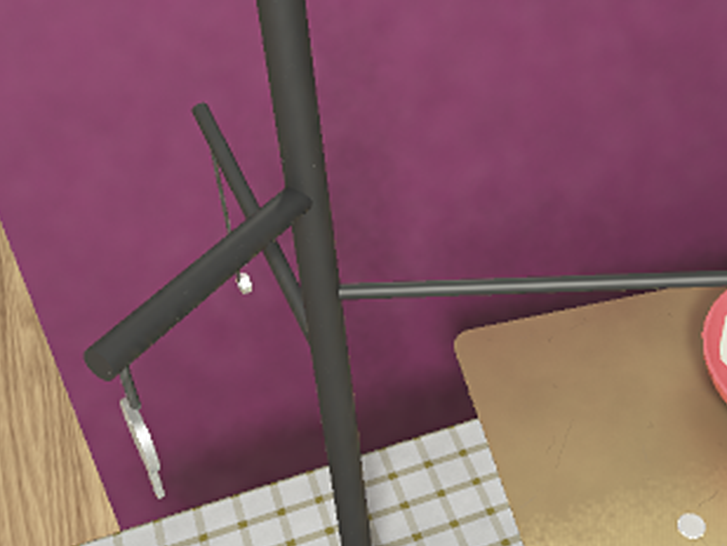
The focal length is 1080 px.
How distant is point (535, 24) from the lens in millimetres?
917

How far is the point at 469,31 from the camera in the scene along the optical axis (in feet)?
2.962

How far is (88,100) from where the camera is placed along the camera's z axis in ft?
2.778

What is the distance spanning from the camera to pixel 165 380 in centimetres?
106.4

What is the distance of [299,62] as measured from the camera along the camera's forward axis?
0.367 m

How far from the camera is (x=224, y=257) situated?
376 millimetres
